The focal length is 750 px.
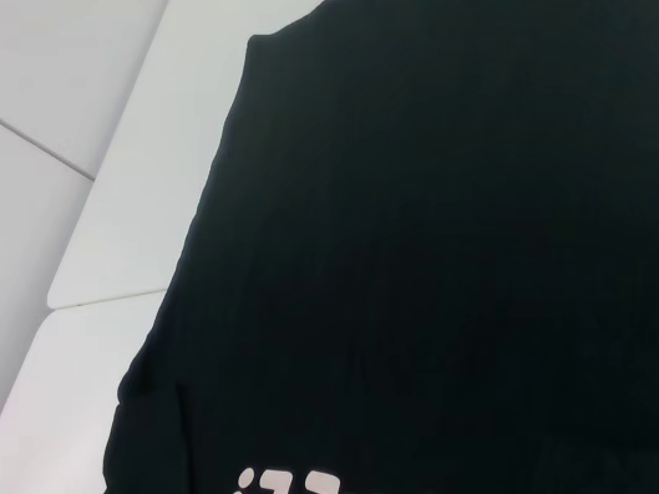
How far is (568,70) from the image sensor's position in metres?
0.48

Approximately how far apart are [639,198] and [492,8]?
8.87 inches

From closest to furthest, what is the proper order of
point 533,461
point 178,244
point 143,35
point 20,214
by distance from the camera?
point 533,461 < point 178,244 < point 20,214 < point 143,35

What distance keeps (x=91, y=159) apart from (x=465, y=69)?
0.56 metres

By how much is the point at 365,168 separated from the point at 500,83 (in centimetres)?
11.8

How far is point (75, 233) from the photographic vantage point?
895 millimetres

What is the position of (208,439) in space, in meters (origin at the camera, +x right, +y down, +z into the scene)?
(-0.087, 0.140, 0.546)

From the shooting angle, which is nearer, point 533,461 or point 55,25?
point 533,461

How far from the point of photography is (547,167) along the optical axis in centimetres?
45.0

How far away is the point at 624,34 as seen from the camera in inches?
18.15

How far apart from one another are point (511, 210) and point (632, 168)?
0.239 ft

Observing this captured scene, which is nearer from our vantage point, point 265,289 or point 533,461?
point 533,461

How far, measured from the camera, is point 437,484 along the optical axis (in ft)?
1.31

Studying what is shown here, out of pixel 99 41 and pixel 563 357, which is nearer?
pixel 563 357

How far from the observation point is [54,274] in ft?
2.94

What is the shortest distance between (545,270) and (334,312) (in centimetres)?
15.8

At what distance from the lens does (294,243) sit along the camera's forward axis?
0.59 m

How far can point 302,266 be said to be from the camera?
56.8 cm

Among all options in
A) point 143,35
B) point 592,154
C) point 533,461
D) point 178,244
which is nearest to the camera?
point 533,461

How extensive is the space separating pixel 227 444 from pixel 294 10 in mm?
463

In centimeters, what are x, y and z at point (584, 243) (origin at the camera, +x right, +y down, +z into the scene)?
(13.8, -0.2, 40.7)

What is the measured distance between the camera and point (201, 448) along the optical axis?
1.795 feet

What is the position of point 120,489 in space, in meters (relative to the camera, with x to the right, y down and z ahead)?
(-0.159, 0.185, 0.580)
